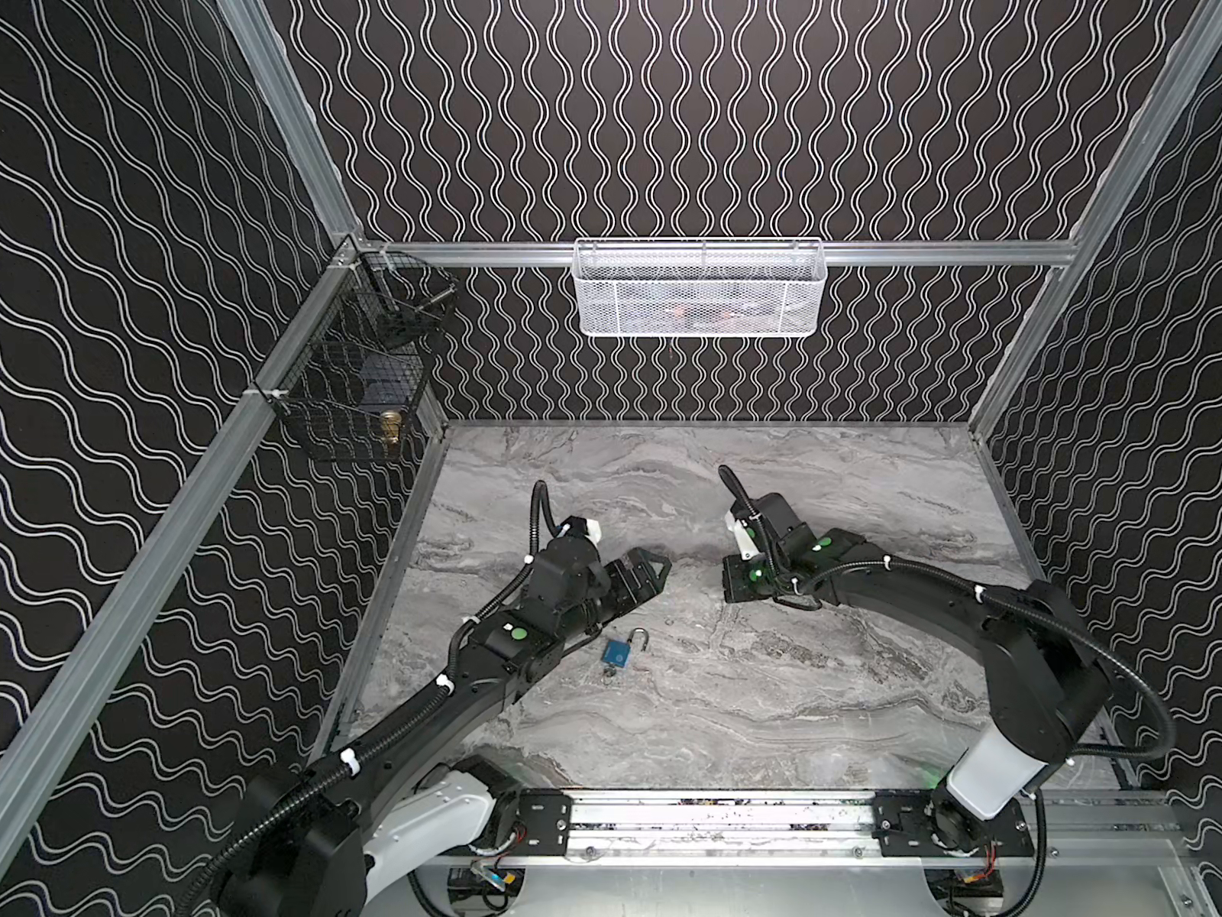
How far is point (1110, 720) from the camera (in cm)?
89.0
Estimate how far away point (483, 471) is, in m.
1.14
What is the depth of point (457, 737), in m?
0.52
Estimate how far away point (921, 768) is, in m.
0.81
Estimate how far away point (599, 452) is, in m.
1.18
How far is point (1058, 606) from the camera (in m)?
0.48
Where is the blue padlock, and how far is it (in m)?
(616, 653), 0.902 m
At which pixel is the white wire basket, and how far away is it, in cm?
(772, 293), 95.8 cm
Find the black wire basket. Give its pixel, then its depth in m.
(352, 389), 0.945 m
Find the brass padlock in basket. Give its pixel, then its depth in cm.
(391, 419), 82.2 cm
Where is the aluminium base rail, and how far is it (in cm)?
(560, 827), 75.2 cm
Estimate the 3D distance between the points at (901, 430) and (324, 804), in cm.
114.0
